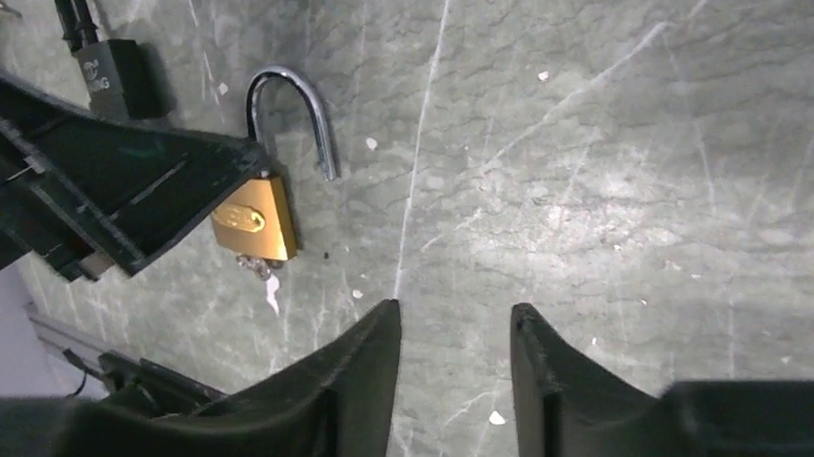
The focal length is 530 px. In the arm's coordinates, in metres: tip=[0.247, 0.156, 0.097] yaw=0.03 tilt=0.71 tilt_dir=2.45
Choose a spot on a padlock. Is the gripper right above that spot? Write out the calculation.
Padlock: at (110, 59)
Going straight down, the gripper lands at: (579, 216)
Gap right in the image ≈ -0.289 m
Gap up in the image ≈ 0.053 m
Image right, in the arm's axes = (cos(yaw), sin(yaw)) = (cos(0.03), sin(0.03)) = (1.000, 0.030)
Image up, in the arm's axes = (-sin(yaw), cos(yaw)) = (-0.030, 1.000)
Move = gap right * image right + gap up * image up = -0.289 * (1.000, 0.030) + 0.053 * (-0.030, 1.000) = (-0.291, 0.044) m
New position = tip + move = (0.247, 0.156) + (-0.291, 0.044) = (-0.044, 0.200) m
Length of the move = sqrt((-0.291)^2 + 0.044^2) = 0.294 m
Lined up (within 0.02 m)? 0.294 >= 0.02, so no
